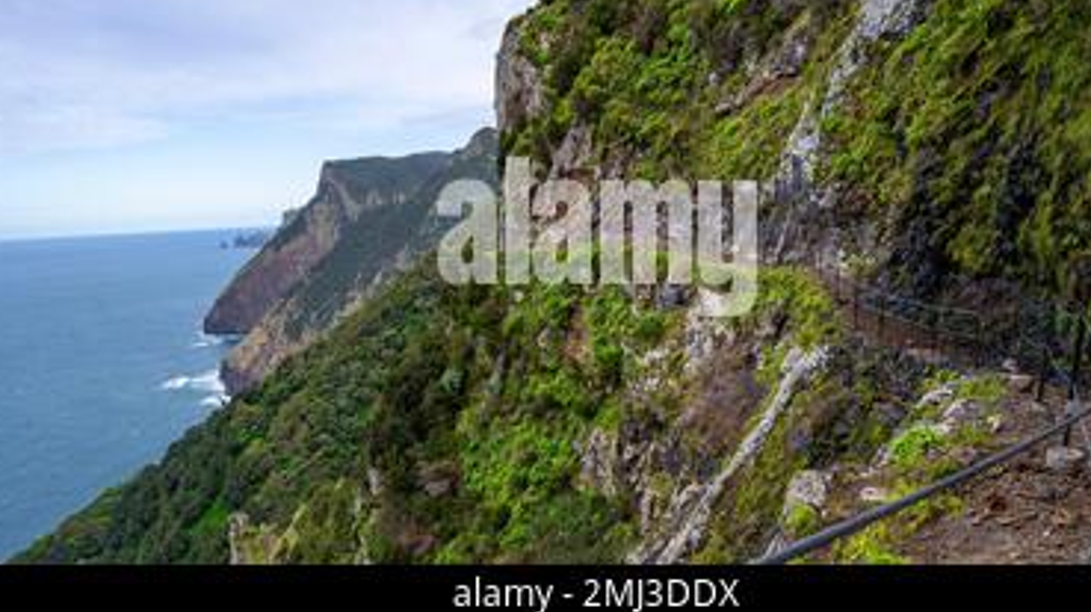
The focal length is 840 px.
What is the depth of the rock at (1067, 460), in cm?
649.2
